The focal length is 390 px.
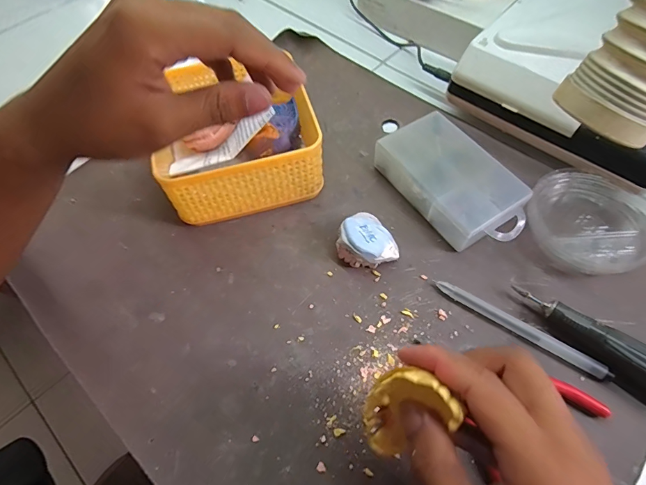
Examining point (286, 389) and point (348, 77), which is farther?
point (348, 77)

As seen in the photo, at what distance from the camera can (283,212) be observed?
1.132 ft

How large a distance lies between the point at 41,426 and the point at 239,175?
1.096 meters

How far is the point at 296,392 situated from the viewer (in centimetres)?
26.9

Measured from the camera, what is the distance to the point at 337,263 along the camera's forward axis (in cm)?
31.7

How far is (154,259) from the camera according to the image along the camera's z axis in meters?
0.323

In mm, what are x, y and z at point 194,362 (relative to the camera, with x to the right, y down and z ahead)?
(-93, 87, 283)

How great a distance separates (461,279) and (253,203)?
0.591 ft

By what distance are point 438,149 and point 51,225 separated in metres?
0.348

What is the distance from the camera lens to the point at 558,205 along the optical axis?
0.330 meters

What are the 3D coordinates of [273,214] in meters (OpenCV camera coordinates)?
(-0.044, -0.025, 0.345)

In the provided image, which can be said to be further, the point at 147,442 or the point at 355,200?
the point at 355,200

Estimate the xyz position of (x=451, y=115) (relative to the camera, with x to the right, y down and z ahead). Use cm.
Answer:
(12.9, -12.7, 39.1)

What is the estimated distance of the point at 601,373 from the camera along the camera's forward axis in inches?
10.32

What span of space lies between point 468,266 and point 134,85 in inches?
10.18

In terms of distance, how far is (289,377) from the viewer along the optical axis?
27.4 cm

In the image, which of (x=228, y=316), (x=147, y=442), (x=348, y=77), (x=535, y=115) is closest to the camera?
(x=147, y=442)

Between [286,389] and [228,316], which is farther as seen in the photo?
[228,316]

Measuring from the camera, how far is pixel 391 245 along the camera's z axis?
12.12 inches

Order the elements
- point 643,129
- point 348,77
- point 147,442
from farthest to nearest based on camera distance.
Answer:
point 348,77 > point 147,442 > point 643,129

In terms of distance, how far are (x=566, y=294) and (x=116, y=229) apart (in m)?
0.370

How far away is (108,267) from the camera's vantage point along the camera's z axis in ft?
1.043

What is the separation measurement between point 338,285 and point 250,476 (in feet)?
0.464
